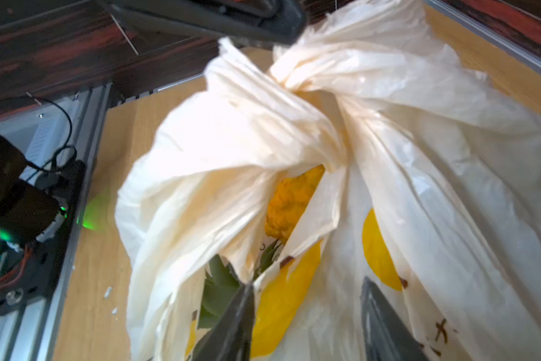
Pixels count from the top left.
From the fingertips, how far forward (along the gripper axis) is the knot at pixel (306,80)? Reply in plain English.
Roughly 3.8 centimeters.
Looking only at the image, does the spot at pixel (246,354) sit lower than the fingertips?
Yes.
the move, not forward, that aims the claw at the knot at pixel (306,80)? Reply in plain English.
Just 0.1 centimeters right and 6.5 centimeters up.
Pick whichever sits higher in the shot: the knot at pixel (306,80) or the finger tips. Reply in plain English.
In the shot, the knot at pixel (306,80) appears higher than the finger tips.
